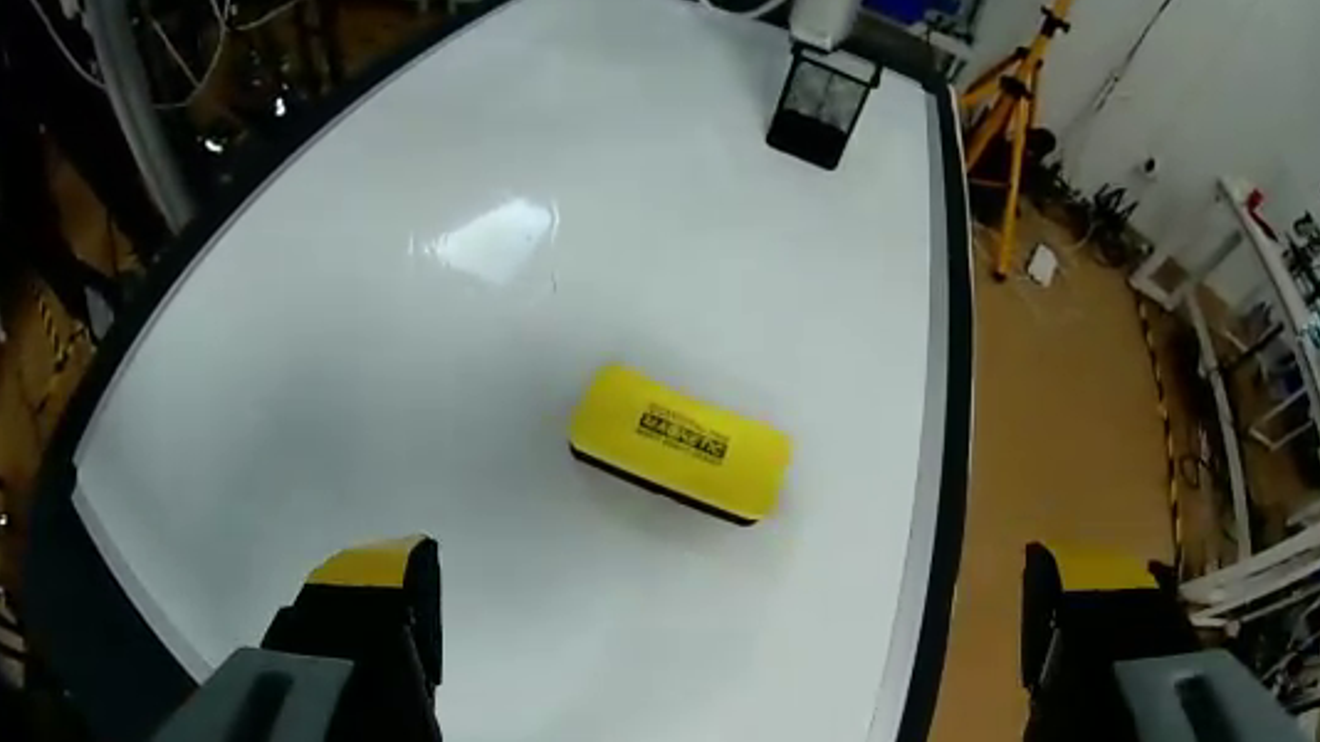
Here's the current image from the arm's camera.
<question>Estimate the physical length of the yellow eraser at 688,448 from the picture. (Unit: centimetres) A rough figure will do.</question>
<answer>11cm</answer>
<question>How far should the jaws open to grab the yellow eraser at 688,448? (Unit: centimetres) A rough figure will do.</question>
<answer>5cm</answer>
